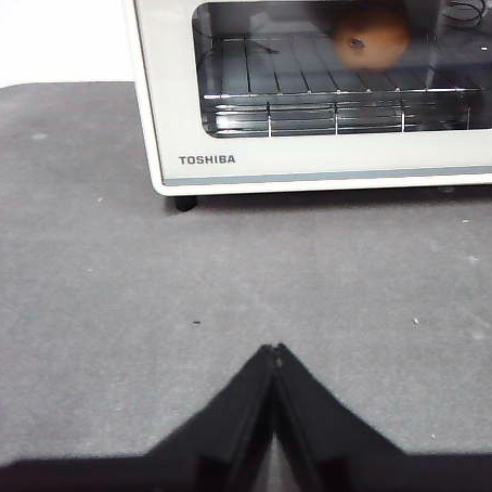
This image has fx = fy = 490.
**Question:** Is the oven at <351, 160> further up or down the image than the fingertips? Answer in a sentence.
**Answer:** In the image, the oven at <351, 160> appears further up.

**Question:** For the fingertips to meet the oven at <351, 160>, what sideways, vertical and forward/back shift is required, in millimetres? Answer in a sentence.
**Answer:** In the end effector's own frame, reaching the oven at <351, 160> takes a move of 59 mm to the right, 11 mm up and 273 mm forward.

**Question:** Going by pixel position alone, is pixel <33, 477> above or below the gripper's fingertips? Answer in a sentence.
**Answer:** Pixel <33, 477> appears below the gripper's fingertips in the photo.

